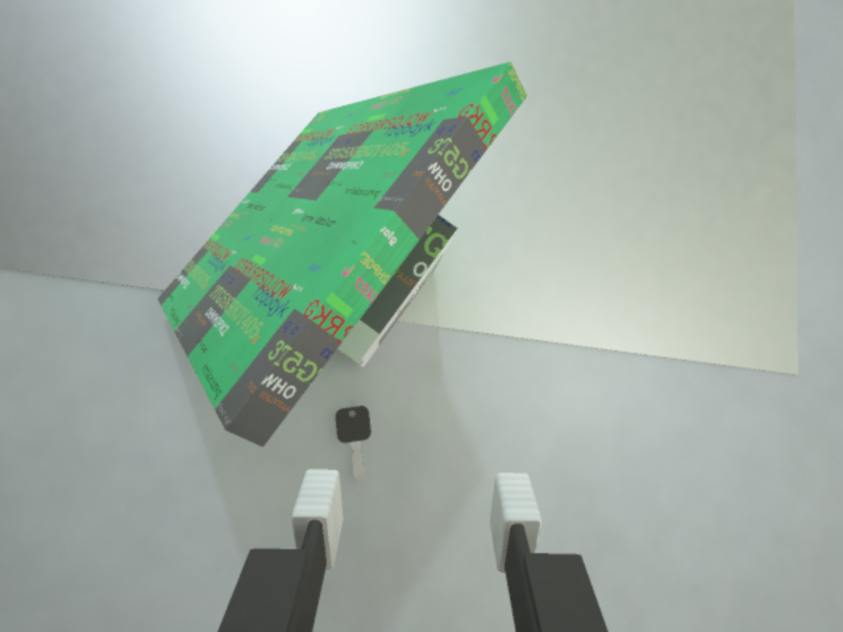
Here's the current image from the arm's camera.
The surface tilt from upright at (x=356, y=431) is 90°.
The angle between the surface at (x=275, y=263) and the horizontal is 52°.
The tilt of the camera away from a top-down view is 10°.
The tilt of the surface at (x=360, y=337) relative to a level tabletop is 0°.
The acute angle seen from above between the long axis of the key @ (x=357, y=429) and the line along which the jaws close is 82°.
